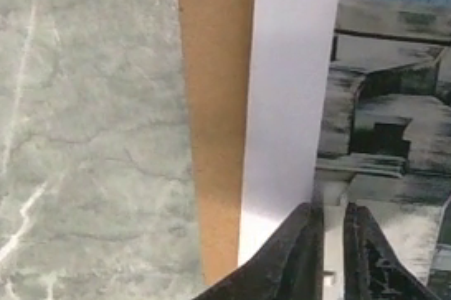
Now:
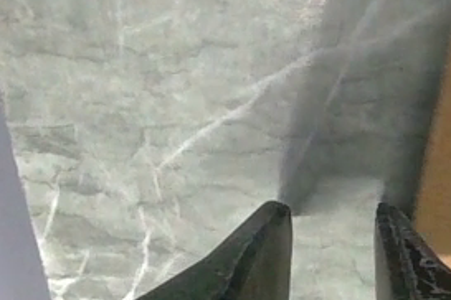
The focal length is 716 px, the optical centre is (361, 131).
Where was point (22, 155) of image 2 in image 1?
out of view
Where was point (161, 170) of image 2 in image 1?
out of view
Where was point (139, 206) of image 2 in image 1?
out of view
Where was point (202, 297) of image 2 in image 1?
on the gripper
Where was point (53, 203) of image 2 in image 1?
out of view
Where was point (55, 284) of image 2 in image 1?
out of view
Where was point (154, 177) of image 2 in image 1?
out of view
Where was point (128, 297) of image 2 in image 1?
out of view
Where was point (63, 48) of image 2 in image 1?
out of view
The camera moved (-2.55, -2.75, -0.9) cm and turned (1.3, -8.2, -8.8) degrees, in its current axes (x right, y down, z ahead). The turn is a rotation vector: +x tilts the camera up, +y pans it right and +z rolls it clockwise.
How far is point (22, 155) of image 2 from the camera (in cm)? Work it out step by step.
Match in image 1: out of view, so can't triangulate
Depth ≈ 16.1 cm
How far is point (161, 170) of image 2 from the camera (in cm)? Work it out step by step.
Match in image 1: out of view, so can't triangulate
Depth ≈ 15.6 cm
